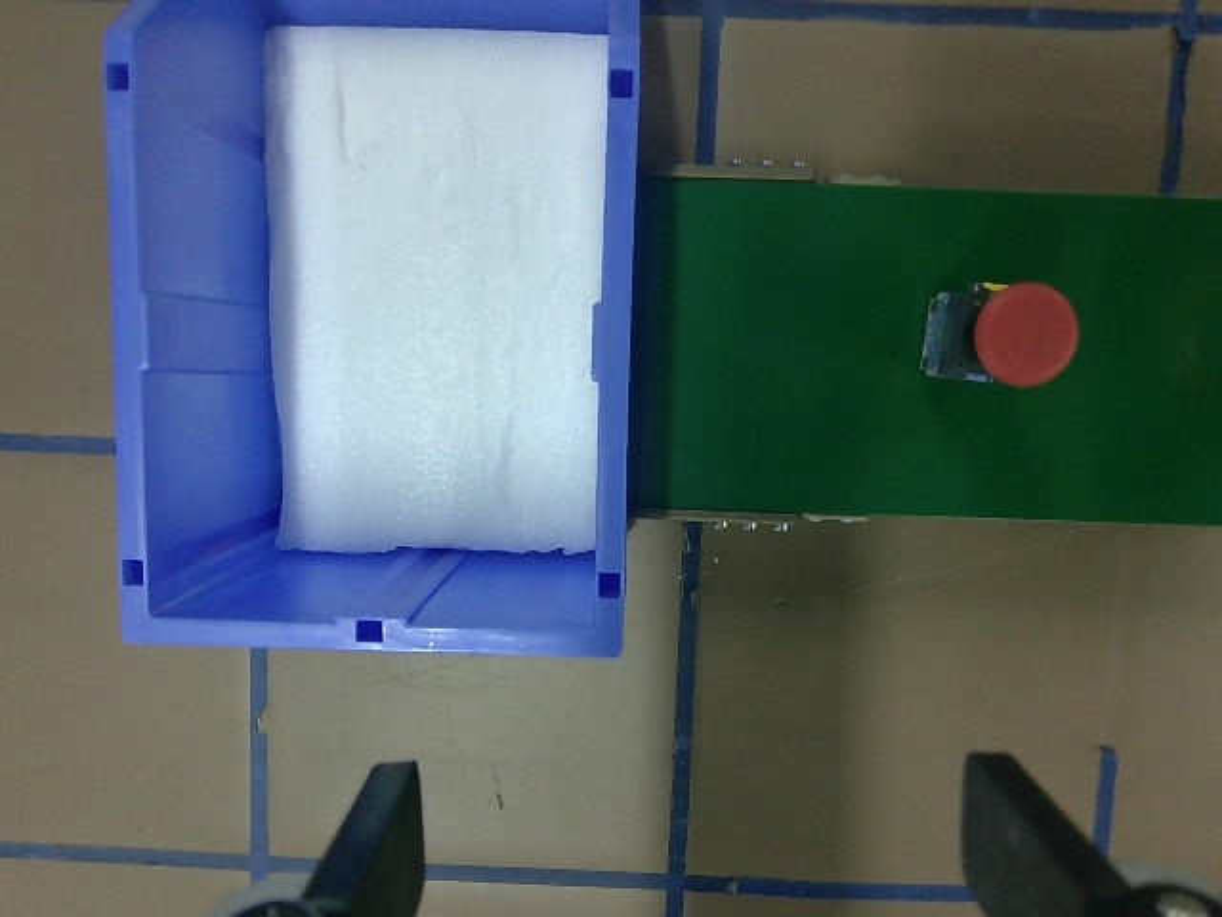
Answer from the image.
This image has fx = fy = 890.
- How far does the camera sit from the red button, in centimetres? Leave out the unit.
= 33.5
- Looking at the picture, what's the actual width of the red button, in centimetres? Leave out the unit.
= 3.7
